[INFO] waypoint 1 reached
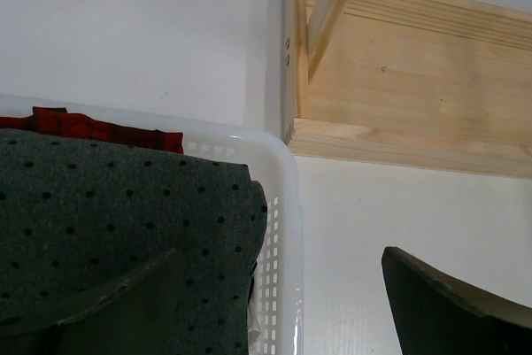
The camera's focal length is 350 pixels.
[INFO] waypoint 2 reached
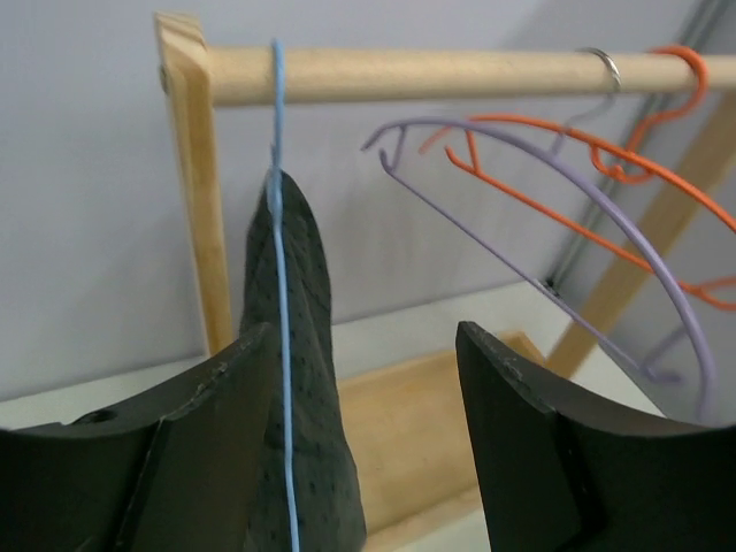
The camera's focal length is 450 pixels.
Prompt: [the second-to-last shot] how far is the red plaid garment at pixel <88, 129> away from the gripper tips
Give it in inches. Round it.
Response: about 7 in

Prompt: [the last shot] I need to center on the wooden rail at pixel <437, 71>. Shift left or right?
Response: right

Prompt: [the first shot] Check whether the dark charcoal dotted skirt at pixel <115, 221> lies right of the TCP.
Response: no

